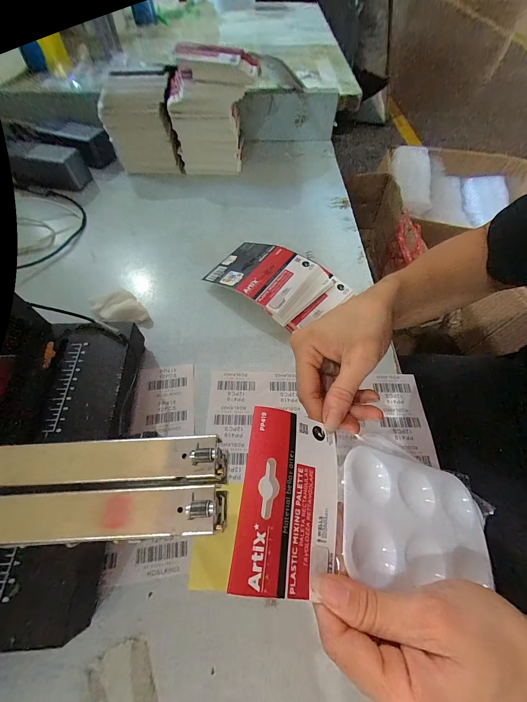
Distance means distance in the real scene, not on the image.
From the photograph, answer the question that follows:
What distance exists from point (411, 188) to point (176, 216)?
3.049 feet

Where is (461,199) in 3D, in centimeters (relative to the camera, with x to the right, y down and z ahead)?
(73.2, -56.0, 102.3)

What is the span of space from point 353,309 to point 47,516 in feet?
0.80

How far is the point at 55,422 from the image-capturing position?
0.820 feet

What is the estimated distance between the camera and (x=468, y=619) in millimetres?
129

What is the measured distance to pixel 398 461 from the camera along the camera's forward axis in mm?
212

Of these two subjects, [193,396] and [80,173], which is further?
[80,173]

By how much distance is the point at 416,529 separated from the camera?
19.1 cm

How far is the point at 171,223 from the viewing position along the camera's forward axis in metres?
0.47

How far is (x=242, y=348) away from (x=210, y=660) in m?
0.27

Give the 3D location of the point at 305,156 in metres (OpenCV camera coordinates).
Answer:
(0.092, -0.421, 0.598)

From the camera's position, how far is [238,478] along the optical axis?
0.888 feet

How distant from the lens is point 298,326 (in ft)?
1.14

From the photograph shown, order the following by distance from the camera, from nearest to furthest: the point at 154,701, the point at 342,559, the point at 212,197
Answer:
the point at 342,559 → the point at 154,701 → the point at 212,197

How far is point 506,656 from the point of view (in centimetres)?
12.0

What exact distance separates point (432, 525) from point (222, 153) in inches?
24.15

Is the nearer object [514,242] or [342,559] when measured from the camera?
[342,559]

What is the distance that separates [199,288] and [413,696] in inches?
15.53

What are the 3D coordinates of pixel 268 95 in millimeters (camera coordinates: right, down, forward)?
(10, -515, 558)

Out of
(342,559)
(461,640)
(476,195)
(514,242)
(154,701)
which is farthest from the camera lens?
(476,195)

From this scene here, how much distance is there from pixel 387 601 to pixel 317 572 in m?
0.04

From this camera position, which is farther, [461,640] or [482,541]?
[482,541]

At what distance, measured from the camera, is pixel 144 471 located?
0.17 meters
